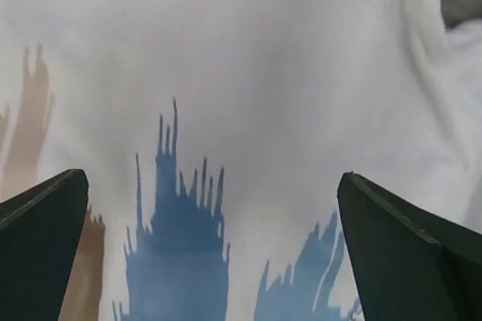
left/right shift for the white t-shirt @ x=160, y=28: left 2.1 cm
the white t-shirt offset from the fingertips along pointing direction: 6.7 cm
